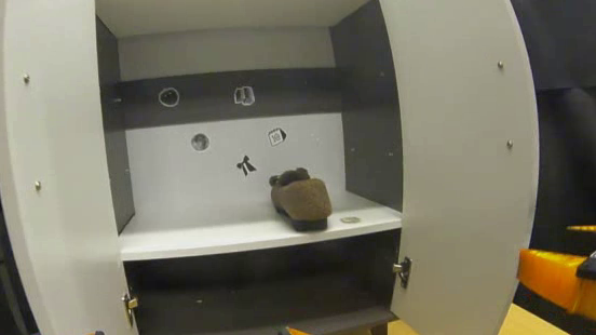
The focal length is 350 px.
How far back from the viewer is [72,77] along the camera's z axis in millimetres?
308

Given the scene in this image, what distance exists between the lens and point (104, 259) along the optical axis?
35.5 centimetres

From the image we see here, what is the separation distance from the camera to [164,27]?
0.633 meters

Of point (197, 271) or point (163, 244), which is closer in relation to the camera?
point (163, 244)

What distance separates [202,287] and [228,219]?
0.192 m

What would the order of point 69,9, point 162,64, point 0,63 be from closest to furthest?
point 0,63 < point 69,9 < point 162,64

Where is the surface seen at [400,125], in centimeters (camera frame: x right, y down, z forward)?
(17.6, -7.9, 56.6)

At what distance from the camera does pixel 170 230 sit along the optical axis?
55.9 centimetres

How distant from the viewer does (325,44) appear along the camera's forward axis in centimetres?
80.3

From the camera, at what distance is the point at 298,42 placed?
781mm

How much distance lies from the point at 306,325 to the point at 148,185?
47.0 centimetres

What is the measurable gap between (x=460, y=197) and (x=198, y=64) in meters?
0.598

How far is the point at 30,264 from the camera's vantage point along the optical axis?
17.8 centimetres

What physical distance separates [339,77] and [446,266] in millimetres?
535

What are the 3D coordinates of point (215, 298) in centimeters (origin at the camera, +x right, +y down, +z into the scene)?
(-15.1, 29.4, 62.0)

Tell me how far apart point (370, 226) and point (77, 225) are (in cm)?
42.9

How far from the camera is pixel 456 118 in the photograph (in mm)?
420

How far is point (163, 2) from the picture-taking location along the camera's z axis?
499mm

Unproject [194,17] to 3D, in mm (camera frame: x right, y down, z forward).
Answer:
(-184, -341, 605)

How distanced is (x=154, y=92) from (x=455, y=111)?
589 millimetres

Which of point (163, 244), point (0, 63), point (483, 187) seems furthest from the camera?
point (163, 244)

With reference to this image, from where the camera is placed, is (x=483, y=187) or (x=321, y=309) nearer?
(x=483, y=187)

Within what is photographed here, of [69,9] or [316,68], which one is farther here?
[316,68]
